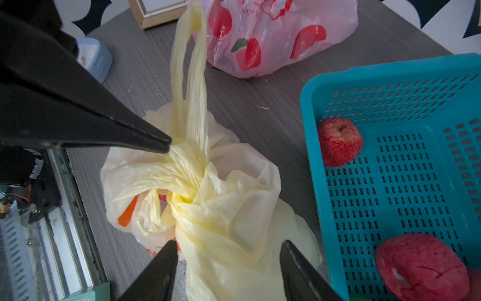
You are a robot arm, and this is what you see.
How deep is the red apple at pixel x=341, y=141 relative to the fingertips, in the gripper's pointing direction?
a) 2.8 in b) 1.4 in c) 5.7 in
c) 5.7 in

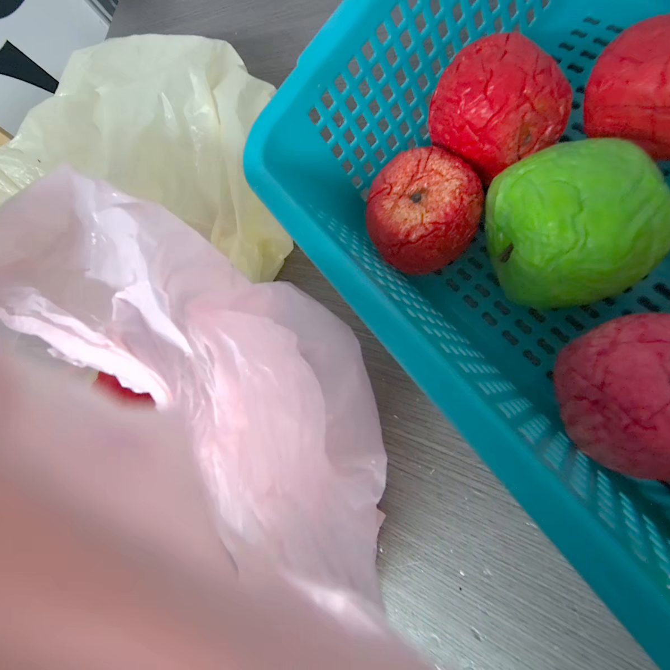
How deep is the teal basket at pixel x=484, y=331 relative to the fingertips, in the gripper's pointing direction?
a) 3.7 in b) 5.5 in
b) 5.5 in

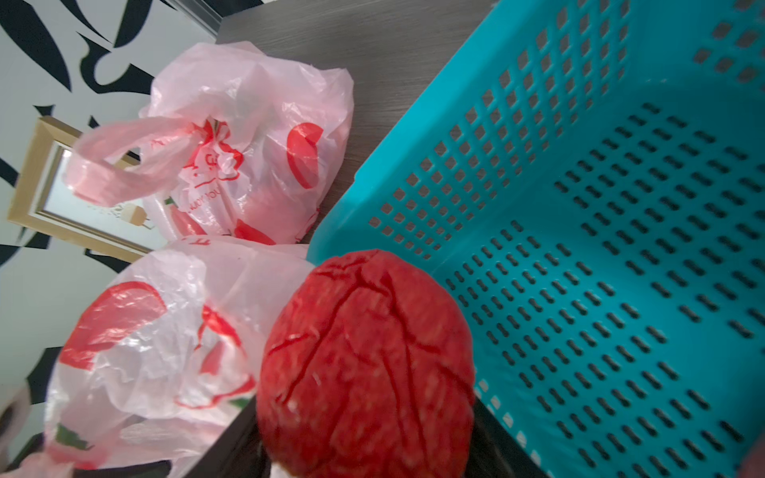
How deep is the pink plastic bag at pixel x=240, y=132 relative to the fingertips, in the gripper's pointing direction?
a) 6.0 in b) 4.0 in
a) 6.0 in

